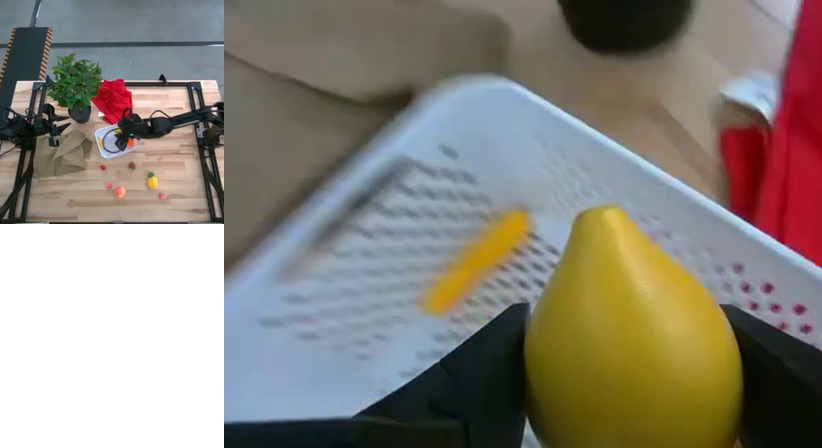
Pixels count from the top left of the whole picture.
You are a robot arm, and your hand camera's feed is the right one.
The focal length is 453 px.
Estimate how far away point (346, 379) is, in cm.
19.2
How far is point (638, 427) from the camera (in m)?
0.078
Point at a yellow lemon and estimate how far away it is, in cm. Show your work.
Location: (628, 352)
Endpoints: (524, 361), (737, 347)
Size in the image = sqrt((737 - 524)**2 + (361 - 347)**2) = 213 px
Actual size ~ 4.0 cm
Depth = focal length * actual size / size in the image = 453 * 4.0 / 213 = 8.5 cm
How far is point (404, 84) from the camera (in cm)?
24.1
